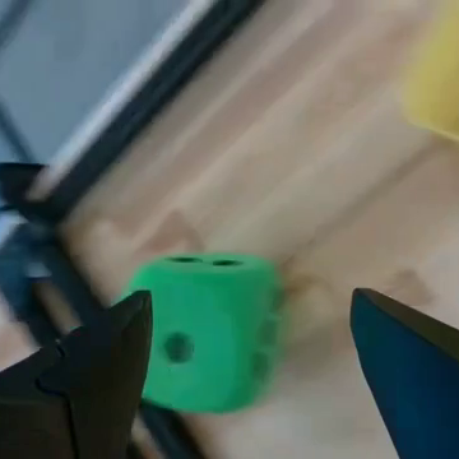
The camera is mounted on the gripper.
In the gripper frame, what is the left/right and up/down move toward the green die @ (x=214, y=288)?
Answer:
Left 11 mm; down 47 mm.
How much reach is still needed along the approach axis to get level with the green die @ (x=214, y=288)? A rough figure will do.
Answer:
Around 99 mm.
